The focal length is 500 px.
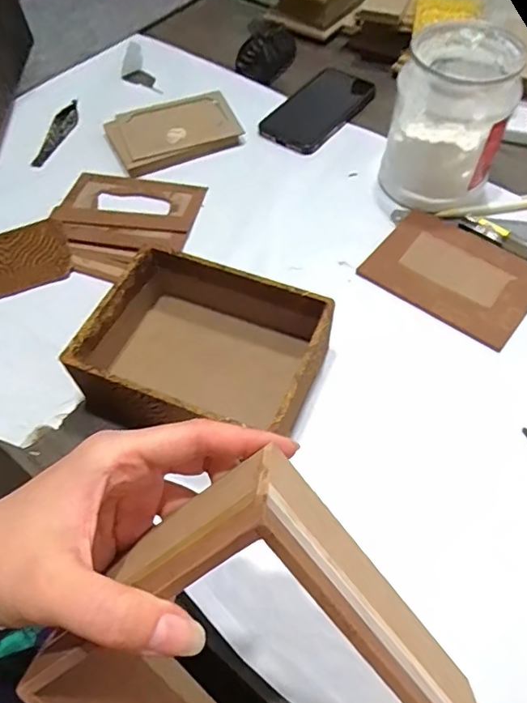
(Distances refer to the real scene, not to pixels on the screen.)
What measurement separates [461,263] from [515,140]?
0.703ft

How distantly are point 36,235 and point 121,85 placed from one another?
1.037 feet

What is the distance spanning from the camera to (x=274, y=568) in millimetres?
368

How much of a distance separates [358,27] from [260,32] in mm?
154

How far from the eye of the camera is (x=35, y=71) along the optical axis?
745 mm

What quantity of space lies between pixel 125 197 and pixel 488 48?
41.0 centimetres

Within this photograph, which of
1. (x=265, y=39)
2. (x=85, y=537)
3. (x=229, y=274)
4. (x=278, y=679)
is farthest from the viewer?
(x=265, y=39)

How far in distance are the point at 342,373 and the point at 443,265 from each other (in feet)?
0.54

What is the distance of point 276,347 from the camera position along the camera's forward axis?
0.50m

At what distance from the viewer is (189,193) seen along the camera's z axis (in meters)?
0.60

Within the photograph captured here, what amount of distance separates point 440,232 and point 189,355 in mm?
300

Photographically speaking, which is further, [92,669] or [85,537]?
[92,669]

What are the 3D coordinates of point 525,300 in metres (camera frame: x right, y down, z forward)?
(0.257, -0.050, 0.496)

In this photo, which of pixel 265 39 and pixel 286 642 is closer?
pixel 286 642

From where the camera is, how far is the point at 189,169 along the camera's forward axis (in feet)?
2.08

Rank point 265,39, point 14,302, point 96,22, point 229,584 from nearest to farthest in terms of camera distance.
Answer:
point 229,584, point 14,302, point 265,39, point 96,22

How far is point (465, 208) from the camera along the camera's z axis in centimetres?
55.9

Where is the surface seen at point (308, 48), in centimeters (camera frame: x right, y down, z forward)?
(6.5, -43.7, 75.1)

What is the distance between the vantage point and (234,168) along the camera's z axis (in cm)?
62.6

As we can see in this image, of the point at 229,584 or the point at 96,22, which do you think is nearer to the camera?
the point at 229,584

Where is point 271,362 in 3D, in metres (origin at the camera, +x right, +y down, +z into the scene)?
(0.008, 0.011, 0.498)

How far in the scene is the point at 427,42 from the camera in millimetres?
509

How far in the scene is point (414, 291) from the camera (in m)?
0.50
